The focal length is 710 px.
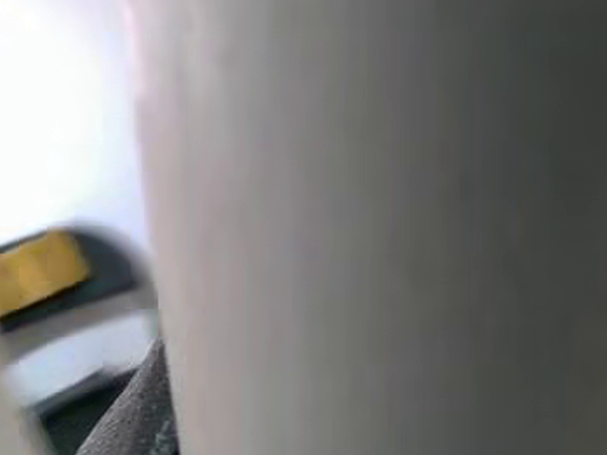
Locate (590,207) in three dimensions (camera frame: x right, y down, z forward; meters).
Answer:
(0.019, -0.001, 0.045)

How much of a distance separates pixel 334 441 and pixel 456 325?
0.56 inches

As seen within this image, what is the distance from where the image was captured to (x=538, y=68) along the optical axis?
4.2cm

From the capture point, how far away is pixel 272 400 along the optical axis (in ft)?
0.183

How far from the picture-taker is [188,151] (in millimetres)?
52

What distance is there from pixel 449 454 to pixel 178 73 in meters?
0.035

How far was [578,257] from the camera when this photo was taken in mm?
47

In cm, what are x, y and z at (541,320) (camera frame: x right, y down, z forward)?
(1.7, 0.6, 4.9)

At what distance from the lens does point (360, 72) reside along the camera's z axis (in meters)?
0.043

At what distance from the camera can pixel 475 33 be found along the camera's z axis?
0.041 m

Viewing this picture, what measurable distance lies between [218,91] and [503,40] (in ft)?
0.062

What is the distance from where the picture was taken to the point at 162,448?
65mm

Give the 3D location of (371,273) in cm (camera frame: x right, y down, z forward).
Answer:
(0.5, 0.3, 4.8)

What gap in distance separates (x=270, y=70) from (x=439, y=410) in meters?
0.027

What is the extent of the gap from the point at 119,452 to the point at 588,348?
42 millimetres

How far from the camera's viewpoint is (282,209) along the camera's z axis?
4.9 centimetres

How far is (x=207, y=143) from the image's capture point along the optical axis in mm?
50

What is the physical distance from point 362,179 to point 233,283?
14 mm
